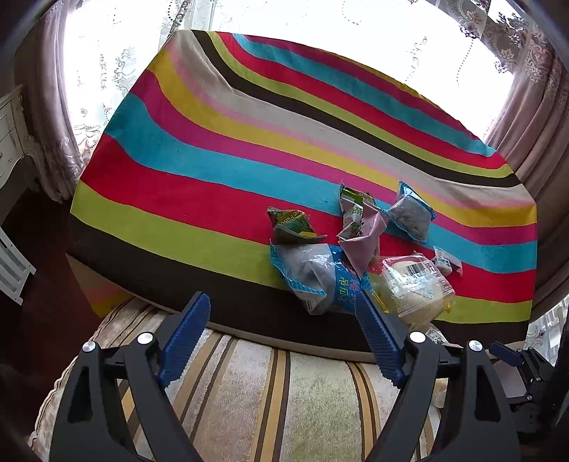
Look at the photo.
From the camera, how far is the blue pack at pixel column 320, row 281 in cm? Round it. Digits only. 16
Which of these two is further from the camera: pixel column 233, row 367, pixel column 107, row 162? pixel column 107, row 162
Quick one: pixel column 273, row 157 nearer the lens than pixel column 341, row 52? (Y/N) Y.
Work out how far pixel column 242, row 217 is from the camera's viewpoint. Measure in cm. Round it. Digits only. 23
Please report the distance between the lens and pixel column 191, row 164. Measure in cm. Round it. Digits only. 26
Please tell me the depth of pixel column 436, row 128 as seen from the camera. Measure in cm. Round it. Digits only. 46
